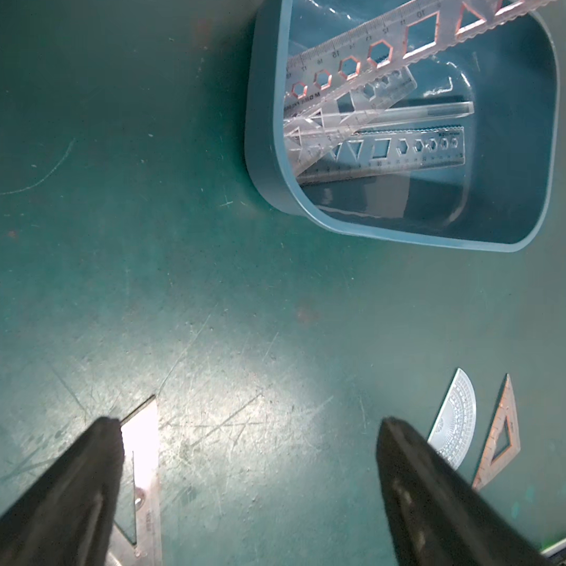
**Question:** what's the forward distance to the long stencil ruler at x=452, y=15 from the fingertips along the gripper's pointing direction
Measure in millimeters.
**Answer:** 155 mm along the approach axis.

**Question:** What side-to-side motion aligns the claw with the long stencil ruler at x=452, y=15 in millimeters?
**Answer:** Something like 106 mm to the right.

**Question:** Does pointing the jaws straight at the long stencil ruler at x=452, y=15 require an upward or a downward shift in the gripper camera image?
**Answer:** Up in the wrist-cam view.

